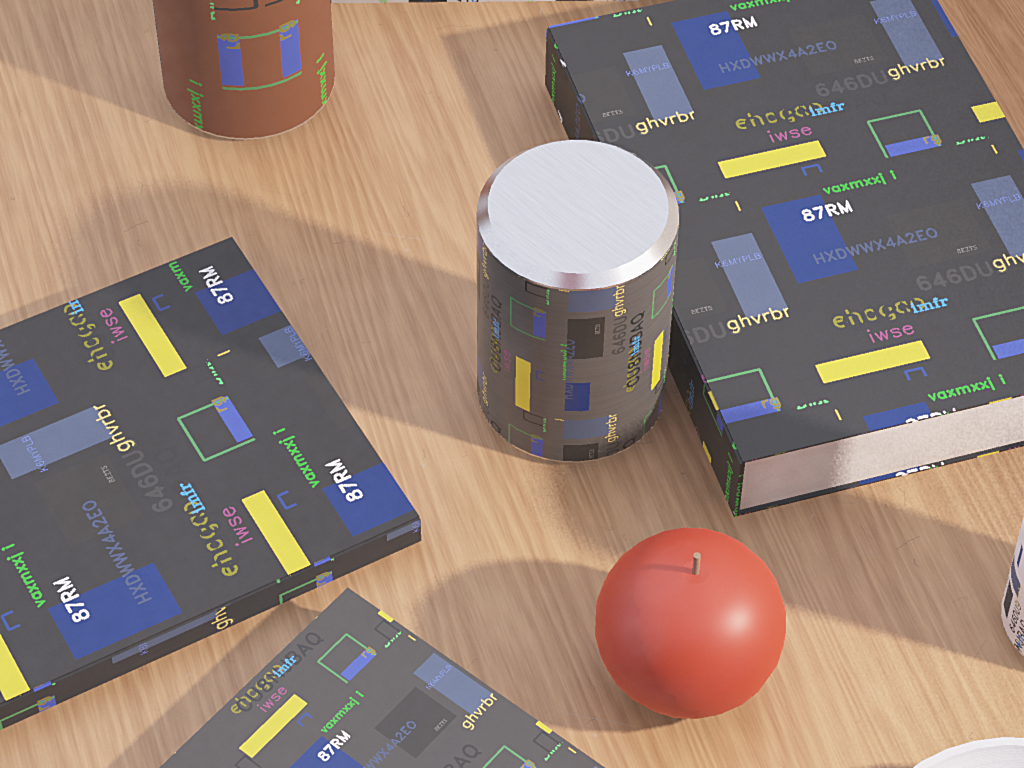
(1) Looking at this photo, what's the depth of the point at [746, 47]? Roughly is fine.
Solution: 116 cm
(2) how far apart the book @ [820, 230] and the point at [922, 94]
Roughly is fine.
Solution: 9 cm
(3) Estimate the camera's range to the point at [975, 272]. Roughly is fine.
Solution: 108 cm
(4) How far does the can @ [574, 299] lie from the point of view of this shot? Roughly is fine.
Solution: 99 cm
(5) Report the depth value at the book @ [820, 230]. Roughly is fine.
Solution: 110 cm
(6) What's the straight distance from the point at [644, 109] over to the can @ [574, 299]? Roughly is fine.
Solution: 18 cm
